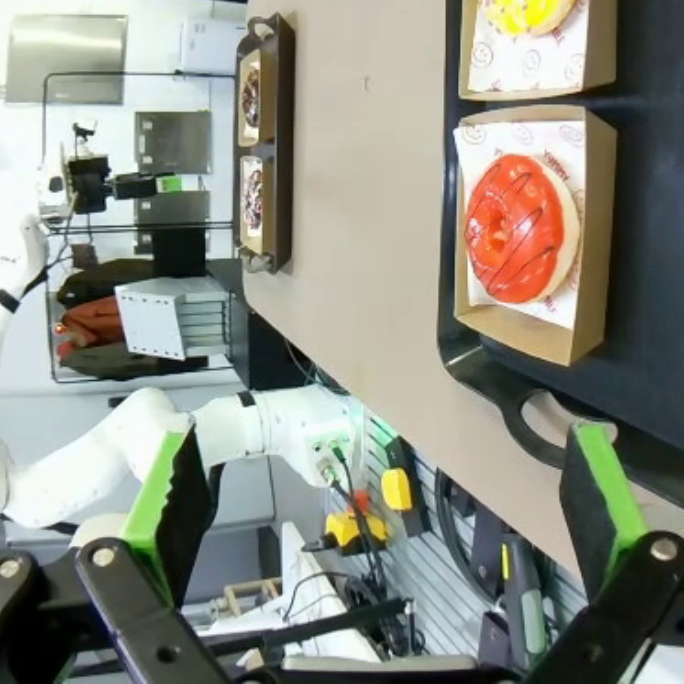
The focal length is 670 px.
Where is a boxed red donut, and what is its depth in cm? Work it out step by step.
Location: (536, 165)
Endpoints: (535, 107), (535, 356)
Span in pixels = 356 - 107 = 249 px
Actual span ~ 15.2 cm
Distance = focal length * actual span / span in pixels = 670 * 15.2 / 249 = 40.9 cm
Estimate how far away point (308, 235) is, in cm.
89.3
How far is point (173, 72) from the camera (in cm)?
429.4
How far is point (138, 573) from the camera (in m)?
0.091
